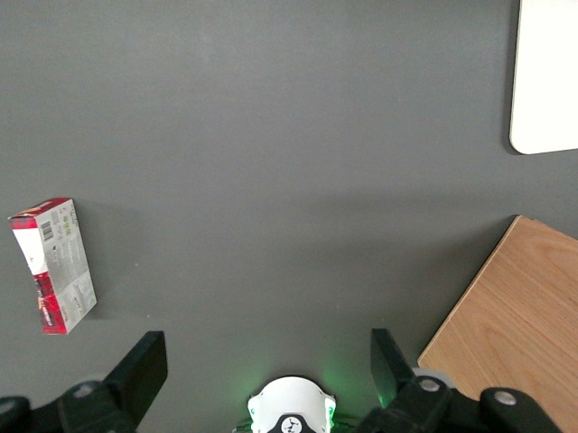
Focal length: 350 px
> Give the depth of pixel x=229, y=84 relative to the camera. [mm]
552 millimetres
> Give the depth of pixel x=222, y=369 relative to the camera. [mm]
735 millimetres
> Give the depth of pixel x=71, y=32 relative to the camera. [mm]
527 millimetres
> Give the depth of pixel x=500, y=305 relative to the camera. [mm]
576 millimetres
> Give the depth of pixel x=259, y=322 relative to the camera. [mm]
697 millimetres
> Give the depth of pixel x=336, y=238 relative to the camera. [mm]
638 millimetres
